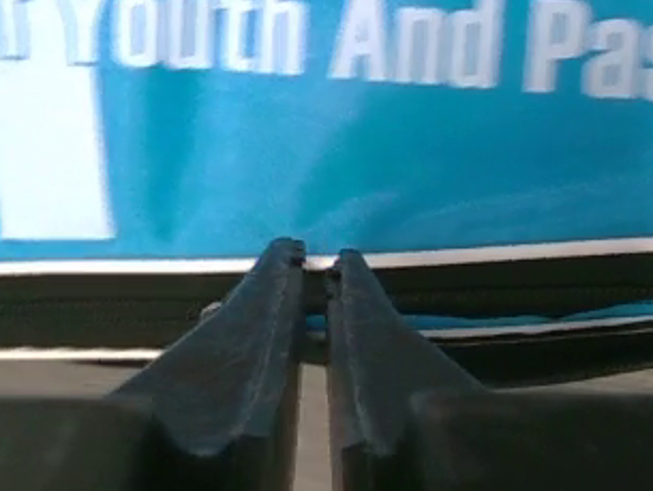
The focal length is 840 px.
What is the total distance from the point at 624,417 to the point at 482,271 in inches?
5.12

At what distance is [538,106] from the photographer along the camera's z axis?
161mm

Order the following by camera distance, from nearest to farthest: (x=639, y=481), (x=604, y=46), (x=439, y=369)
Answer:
(x=639, y=481), (x=439, y=369), (x=604, y=46)

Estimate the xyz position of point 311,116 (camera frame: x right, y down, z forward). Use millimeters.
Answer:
(-3, -26, 164)

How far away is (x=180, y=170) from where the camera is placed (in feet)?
0.55

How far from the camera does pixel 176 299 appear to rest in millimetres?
173

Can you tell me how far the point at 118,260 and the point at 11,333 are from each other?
1.20 inches

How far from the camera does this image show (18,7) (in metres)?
0.17

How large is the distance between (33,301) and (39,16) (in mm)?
59

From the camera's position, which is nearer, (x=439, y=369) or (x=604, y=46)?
(x=439, y=369)

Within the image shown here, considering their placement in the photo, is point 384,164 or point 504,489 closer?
point 504,489

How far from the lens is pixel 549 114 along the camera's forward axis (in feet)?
0.53

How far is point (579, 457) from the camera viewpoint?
34mm

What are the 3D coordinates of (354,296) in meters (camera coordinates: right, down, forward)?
(0.004, 0.007, 0.117)

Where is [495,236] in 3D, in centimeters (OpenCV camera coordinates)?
(3.3, -0.2, 16.3)

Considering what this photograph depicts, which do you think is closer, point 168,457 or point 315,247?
point 168,457

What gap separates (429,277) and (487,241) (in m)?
0.01

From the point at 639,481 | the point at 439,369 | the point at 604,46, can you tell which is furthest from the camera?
the point at 604,46

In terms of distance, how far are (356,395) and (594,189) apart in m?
0.10

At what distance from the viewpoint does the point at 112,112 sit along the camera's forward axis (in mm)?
168

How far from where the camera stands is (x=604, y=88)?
15.9 centimetres

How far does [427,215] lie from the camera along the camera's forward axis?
164 mm
